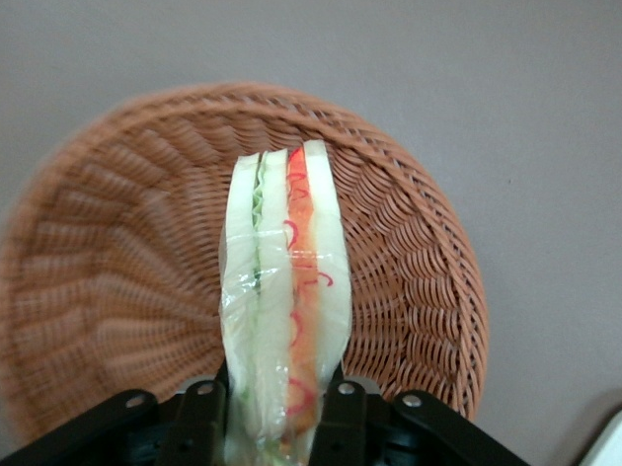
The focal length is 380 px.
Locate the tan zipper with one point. I can't see the tan zipper here.
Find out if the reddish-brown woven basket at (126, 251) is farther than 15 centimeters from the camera Yep
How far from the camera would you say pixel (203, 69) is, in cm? That's 26.6 centimeters.
